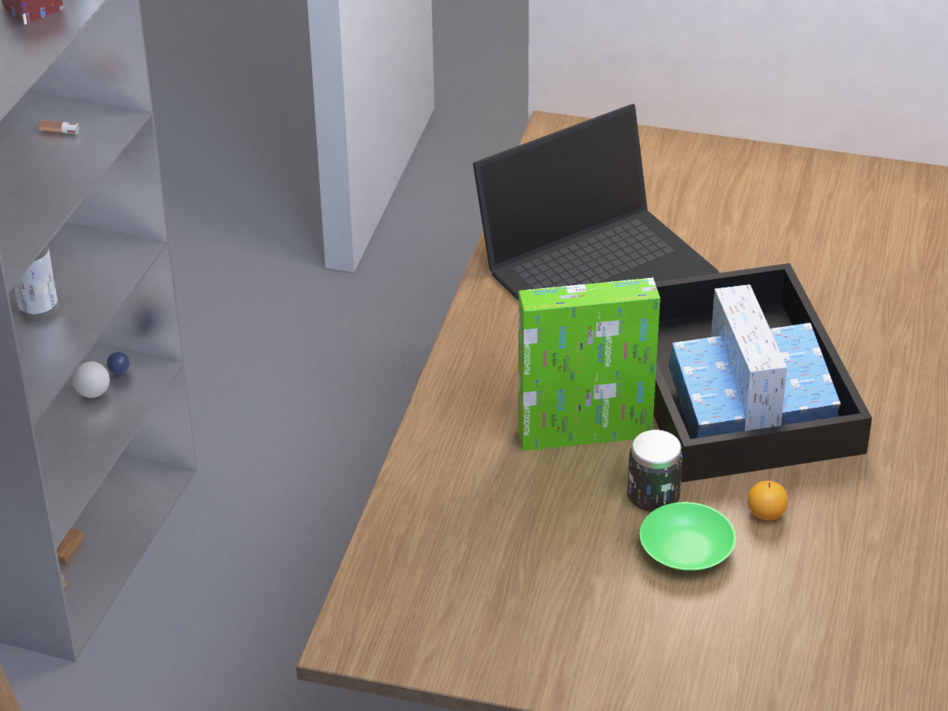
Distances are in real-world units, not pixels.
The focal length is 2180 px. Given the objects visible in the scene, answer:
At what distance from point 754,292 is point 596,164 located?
1.203 ft

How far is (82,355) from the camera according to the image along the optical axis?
3701 mm

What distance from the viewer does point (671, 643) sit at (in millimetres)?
3106

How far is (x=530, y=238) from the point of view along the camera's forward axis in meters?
3.772

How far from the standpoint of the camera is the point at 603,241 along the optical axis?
381.2 cm

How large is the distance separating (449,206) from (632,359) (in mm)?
1710

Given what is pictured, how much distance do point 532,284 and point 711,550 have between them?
679 mm

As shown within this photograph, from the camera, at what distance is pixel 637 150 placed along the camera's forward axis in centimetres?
382.9

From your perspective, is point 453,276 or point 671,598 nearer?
point 671,598

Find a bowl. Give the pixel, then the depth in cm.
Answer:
(687, 536), 326.6 cm

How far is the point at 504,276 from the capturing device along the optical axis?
12.268ft

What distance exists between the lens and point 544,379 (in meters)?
3.329

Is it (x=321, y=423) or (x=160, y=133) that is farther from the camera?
(x=160, y=133)

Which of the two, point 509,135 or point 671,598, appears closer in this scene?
point 671,598

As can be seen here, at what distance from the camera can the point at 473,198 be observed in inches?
196.83

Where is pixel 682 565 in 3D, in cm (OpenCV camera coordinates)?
(30.7, 30.9, 321.8)

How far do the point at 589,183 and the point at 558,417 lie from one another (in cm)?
57.7

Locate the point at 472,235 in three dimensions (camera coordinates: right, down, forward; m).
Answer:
(-0.003, -0.268, 4.891)
